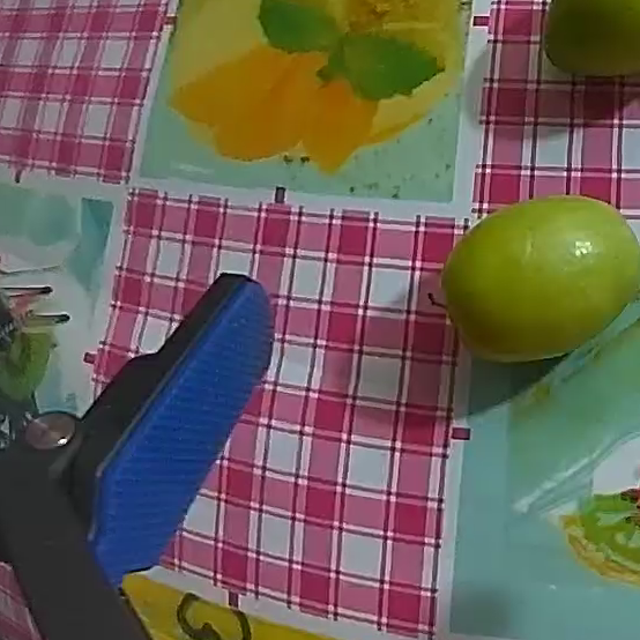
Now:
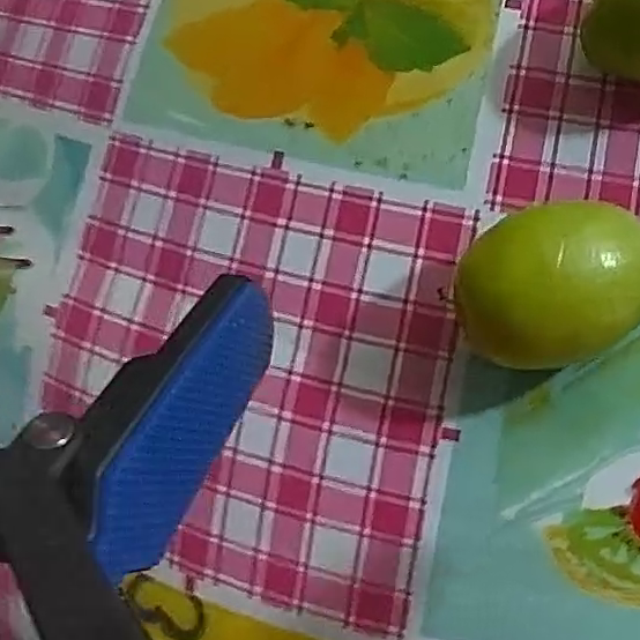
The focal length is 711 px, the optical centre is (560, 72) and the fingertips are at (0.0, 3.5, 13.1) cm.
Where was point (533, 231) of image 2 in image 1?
[505, 228]
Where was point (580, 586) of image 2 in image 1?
[598, 572]
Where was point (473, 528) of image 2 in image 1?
[489, 523]
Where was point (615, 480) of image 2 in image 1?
[622, 464]
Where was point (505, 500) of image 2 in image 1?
[518, 493]
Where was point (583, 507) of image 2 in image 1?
[594, 494]
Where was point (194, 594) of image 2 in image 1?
[239, 609]
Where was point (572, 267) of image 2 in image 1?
[541, 258]
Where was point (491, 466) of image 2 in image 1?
[502, 461]
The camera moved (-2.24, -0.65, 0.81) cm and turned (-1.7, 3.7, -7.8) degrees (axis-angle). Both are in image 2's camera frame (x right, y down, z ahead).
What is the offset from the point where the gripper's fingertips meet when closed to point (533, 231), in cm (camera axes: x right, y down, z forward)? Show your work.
Same point in image 1: (505, 228)
Lens distortion: small
With the camera's turn undone = (505, 228) rotated by (1.7, -3.7, 7.8) degrees = (440, 195)
Disparity in x = 440 - 533 = -93 px
Pixels from centre = 440 - 560 = -120 px
Depth = (focal length × move right - pixels from centre × move ahead) / disparity = (711 × (-2.24) - (-120) × 0.81) / (-93) = (-1592.64 - (-97.2)) / (-93) = -1495.44 / (-93) = 16.1 cm
Right of the camera = (x - centre x) × depth / focal length = (533 - 560) × 16.1 / 711 = -0.6 cm
Down from the camera = (y - centre y) × depth / focal length = (231 - 72) × 16.1 / 711 = 3.6 cm
From the fingertips = (right, down, depth) - fingertips = (-0.6, 3.6, 16.1) - (0.0, 3.5, 13.1) = (-0.6, 0.1, 3.0) cm
Between the fingers? no
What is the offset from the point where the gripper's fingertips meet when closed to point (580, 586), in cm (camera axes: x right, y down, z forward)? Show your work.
Same point in image 1: (598, 572)
Lens distortion: too large to triangulate
Estimated depth ≈ 14.8 cm
Right of the camera ≈ 0.5 cm
Down from the camera ≈ 13.2 cm
From the fingertips = (right, down, depth) - fingertips = (0.5, 13.2, 14.8) - (0.0, 3.5, 13.1) = (0.5, 9.7, 1.7) cm
Between the fingers? no
